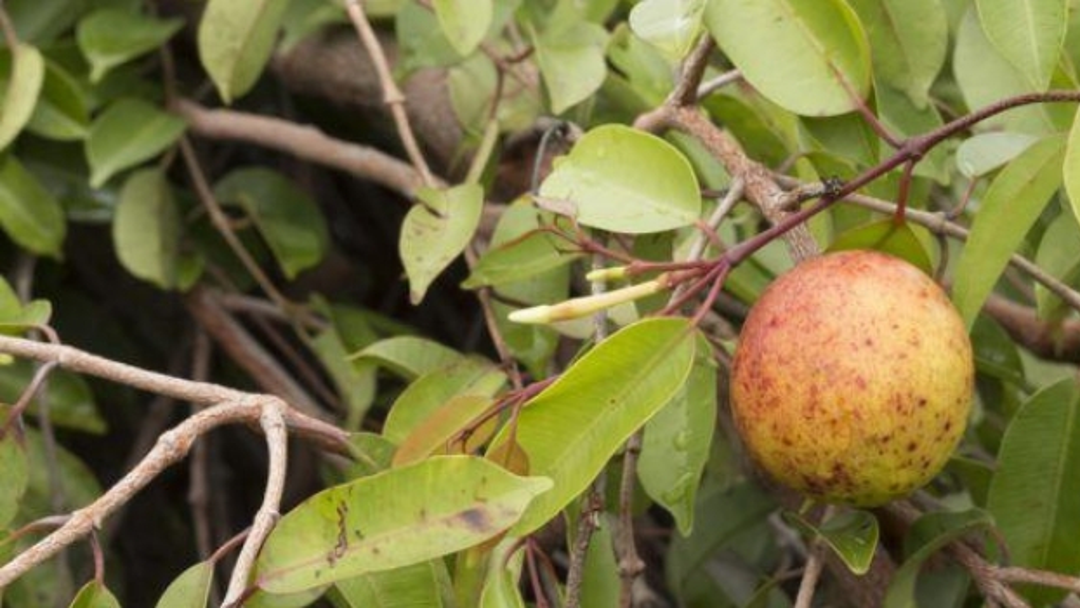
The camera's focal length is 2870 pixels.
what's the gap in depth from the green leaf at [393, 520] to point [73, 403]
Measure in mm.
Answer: about 240mm
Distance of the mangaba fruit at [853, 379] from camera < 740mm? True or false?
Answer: true
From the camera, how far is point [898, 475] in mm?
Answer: about 524mm
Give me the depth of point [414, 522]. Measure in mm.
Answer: about 504mm
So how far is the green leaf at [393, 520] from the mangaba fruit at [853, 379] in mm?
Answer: about 85mm
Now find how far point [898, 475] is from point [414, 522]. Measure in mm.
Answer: about 89mm
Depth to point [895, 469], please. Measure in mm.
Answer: about 522mm
